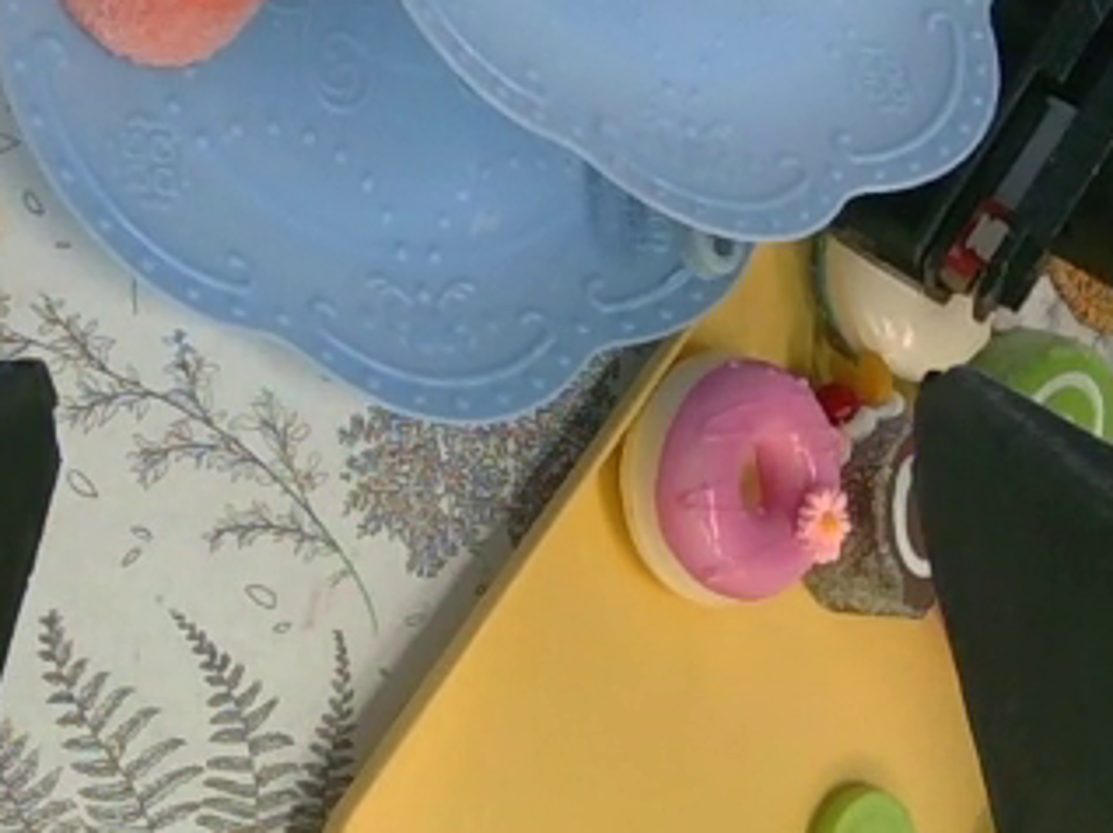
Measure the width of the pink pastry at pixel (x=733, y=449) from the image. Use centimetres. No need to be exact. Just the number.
6
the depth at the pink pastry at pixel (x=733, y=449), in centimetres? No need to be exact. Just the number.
40
